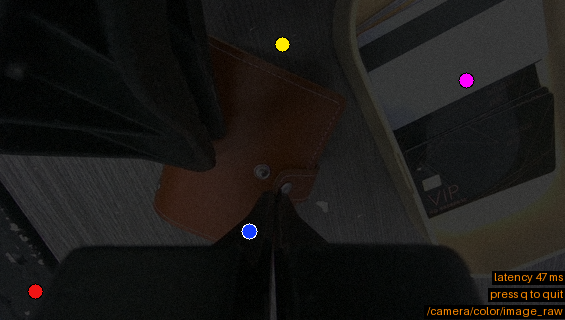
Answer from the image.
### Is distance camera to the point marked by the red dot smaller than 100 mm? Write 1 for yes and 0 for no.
0

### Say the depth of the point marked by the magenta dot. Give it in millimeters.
It's about 147 mm away.

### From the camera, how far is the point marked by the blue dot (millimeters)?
Maybe 92 mm.

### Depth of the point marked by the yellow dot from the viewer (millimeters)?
Somewhere near 153 mm.

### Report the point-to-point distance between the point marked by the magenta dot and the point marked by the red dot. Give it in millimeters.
~316 mm

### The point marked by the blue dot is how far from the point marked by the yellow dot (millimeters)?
I'd say 105 mm.

